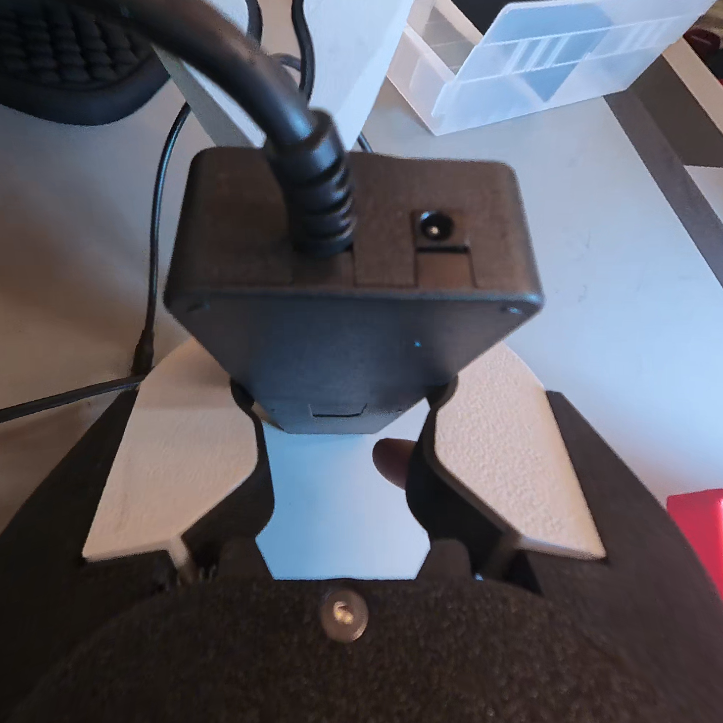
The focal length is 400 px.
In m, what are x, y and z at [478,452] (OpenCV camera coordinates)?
(0.022, 0.017, 0.078)

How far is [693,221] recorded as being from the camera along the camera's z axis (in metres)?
0.359

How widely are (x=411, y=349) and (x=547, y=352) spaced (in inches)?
9.09

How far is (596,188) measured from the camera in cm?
34.6

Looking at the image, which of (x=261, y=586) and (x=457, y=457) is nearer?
(x=261, y=586)

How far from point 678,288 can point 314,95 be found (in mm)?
346

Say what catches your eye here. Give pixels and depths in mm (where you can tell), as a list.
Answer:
- clear plastic bin (563, 29)
- black chair (13, 49): 231 mm
- thick black cable (157, 8)

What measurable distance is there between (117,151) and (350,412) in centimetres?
25.2

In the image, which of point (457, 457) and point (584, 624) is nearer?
point (584, 624)

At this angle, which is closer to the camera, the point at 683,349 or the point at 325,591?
the point at 325,591

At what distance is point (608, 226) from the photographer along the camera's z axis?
0.330 metres

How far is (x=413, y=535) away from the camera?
0.669 feet

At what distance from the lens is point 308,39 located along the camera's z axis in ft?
0.267

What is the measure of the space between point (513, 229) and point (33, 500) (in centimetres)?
8.6

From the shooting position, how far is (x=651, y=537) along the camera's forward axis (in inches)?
2.60

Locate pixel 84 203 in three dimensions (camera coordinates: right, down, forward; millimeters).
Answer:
(-168, -96, 226)

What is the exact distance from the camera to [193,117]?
0.271 meters

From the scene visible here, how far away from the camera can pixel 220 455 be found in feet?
0.247
